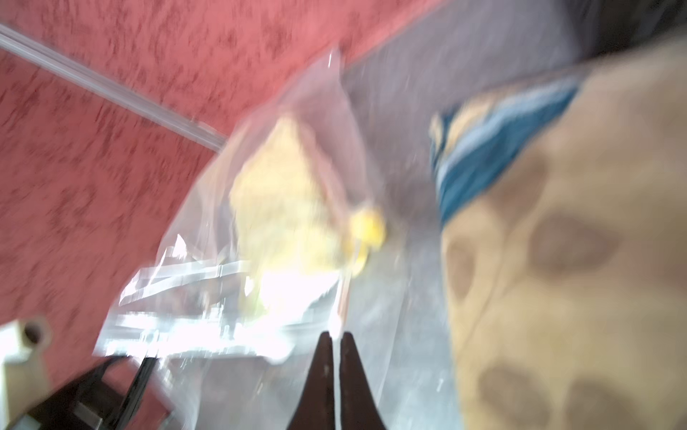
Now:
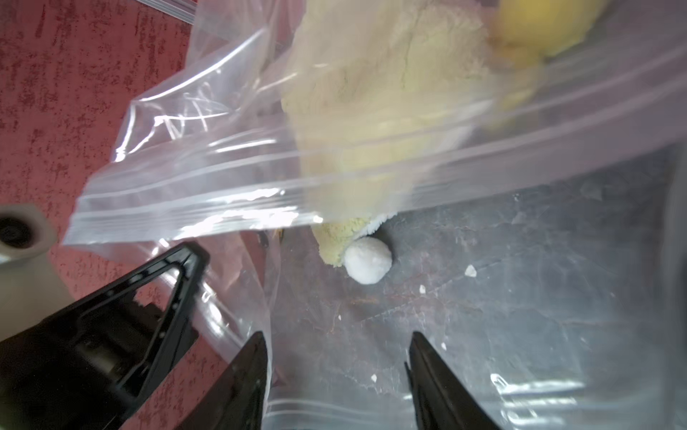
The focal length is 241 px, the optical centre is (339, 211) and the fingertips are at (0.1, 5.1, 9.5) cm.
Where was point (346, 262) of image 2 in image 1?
[268, 355]
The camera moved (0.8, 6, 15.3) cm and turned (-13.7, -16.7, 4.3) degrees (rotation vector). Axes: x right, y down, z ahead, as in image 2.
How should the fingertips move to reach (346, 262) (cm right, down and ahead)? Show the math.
In image 1: (268, 355)
Lens distortion: small, but non-square pixels can throw off triangulation
Depth by eye ≈ 25.7 cm
Right of the camera ≈ 0.7 cm
Down from the camera ≈ 5.0 cm
Offset = (right, down, depth) - fingertips = (0.7, 5.0, 25.7) - (0.1, 5.1, 9.5) = (0.6, -0.1, 16.2) cm
Between the fingers? no
